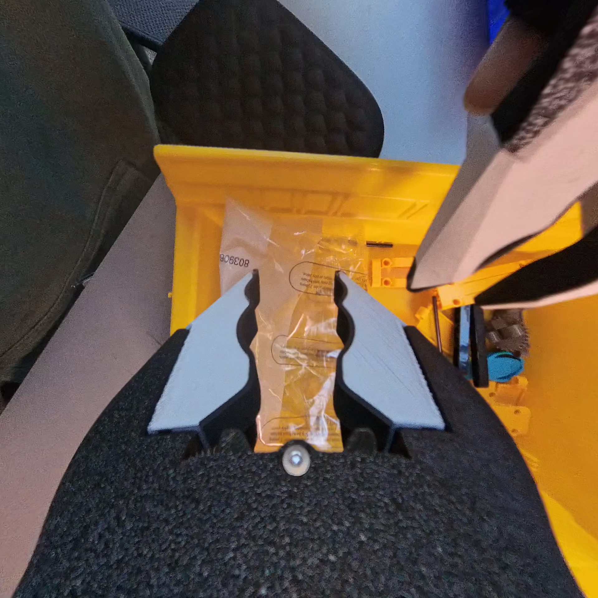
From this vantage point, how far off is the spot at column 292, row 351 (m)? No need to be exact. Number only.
0.18

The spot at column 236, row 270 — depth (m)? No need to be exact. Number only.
0.16

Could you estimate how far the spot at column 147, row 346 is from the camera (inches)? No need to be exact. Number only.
9

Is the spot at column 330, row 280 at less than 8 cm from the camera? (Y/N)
N

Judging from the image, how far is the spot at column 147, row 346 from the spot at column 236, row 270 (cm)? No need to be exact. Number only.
12

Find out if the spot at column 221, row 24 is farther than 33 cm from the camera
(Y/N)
N

